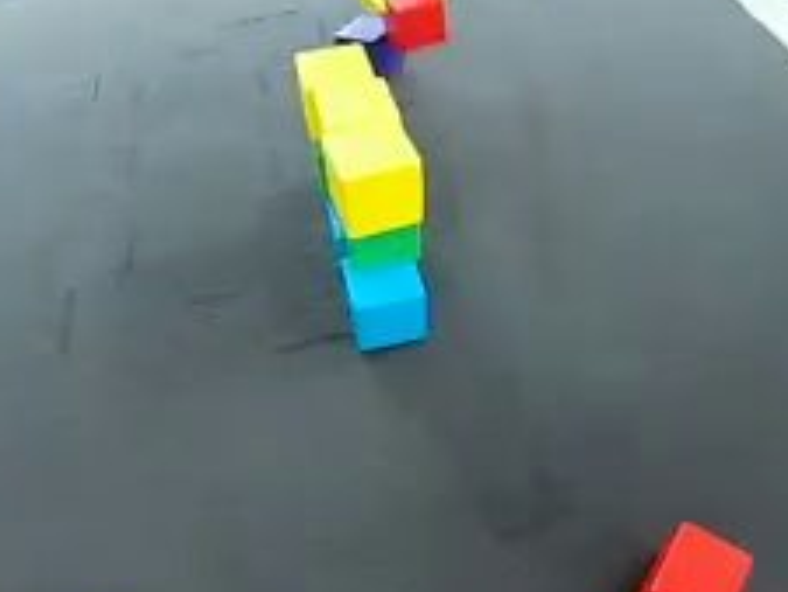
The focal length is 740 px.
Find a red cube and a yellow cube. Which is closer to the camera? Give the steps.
Red cube: at (698, 579), depth ≈ 22.9 cm
Yellow cube: at (372, 162), depth ≈ 26.0 cm
Depths: 22.9 < 26.0
Closer: red cube
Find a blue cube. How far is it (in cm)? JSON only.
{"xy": [386, 299], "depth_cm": 30.2}
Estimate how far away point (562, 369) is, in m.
0.313
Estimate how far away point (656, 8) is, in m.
0.492
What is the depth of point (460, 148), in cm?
39.9
